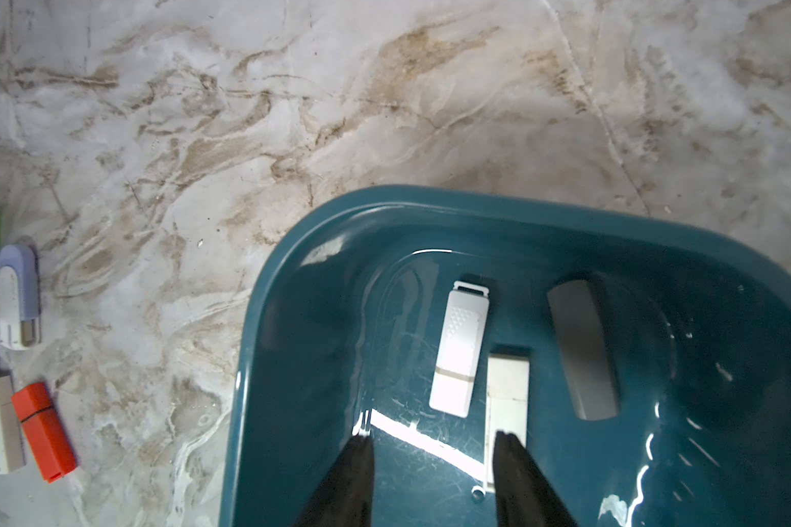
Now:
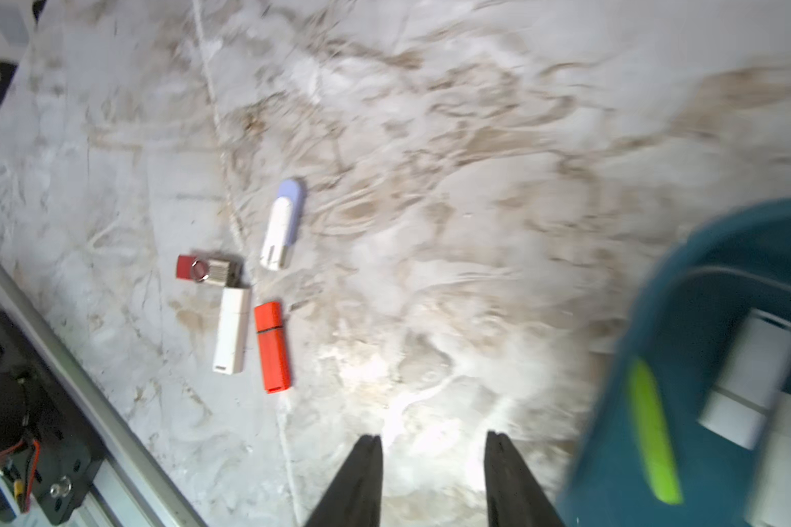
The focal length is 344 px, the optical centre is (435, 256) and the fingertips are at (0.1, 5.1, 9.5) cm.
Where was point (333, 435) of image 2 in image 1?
[129, 504]
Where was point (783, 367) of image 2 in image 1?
[481, 333]
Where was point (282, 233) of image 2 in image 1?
[16, 308]
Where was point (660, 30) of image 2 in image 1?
out of view
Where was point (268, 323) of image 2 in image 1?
[30, 409]
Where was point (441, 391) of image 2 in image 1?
[216, 431]
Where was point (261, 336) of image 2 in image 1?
[26, 425]
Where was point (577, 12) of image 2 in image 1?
out of view
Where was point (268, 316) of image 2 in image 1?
[27, 401]
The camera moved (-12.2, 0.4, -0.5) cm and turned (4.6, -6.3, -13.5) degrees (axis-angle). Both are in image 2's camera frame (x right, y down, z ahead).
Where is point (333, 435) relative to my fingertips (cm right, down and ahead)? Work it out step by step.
Match in image 1: (129, 504)
Lens distortion: small
Without the rotation = (129, 504) rotated by (-4.6, 6.3, 13.5) degrees = (129, 449)
Parallax in x = 129 − 333 = -204 px
Pixels from centre = 129 − 435 = -306 px
Depth = (focal length × move right − pixels from centre × move ahead) ÷ parallax = (344 × (-12.2) − (-306) × (-0.5)) ÷ (-204) = (-4196.8 − 153) ÷ (-204) = -4349.8 ÷ (-204) = 21.3 cm
Right of the camera ≈ -6.3 cm
Down from the camera ≈ 10.3 cm
Offset = (right, down, depth) − fingertips = (-6.3, 10.3, 21.3) − (0.1, 5.1, 9.5) = (-6.4, 5.2, 11.8) cm
If I closed now, would that point be between the fingertips? no
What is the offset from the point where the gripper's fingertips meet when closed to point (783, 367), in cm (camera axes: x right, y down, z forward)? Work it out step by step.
Match in image 1: (481, 333)
Lens distortion: small
Without the rotation = (481, 333) rotated by (-4.6, 6.3, 13.5) degrees = (498, 378)
Parallax in x = 498 − 783 = -285 px
Pixels from centre = 498 − 435 = 63 px
Depth = (focal length × move right − pixels from centre × move ahead) ÷ parallax = (344 × (-12.2) − 63 × (-0.5)) ÷ (-285) = (-4196.8 − (-31.5)) ÷ (-285) = -4165.3 ÷ (-285) = 14.6 cm
Right of the camera ≈ 14.8 cm
Down from the camera ≈ 4.4 cm
Offset = (right, down, depth) − fingertips = (14.8, 4.4, 14.6) − (0.1, 5.1, 9.5) = (14.7, -0.7, 5.1) cm
If I closed now, would that point be between the fingertips? no
